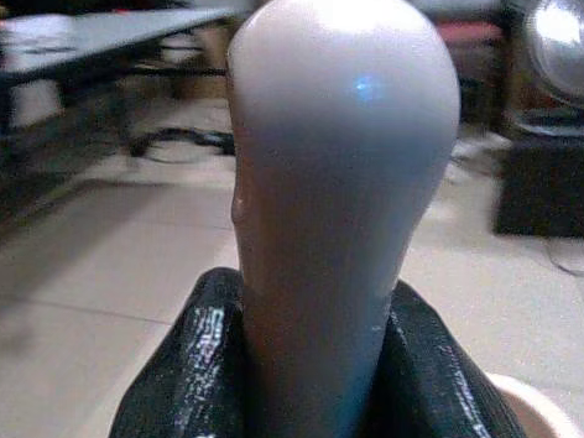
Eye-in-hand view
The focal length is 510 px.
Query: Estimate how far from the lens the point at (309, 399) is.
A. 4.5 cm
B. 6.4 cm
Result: B.
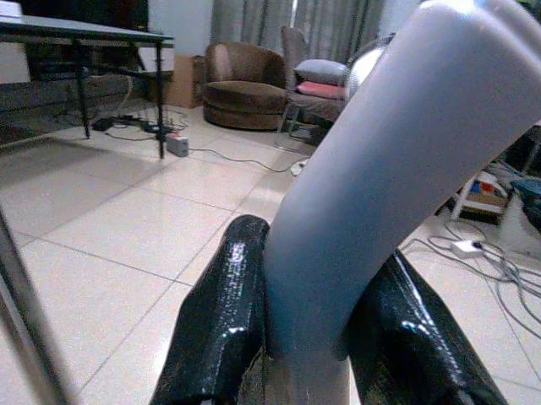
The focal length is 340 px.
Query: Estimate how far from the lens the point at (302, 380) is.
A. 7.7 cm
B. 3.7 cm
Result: A.
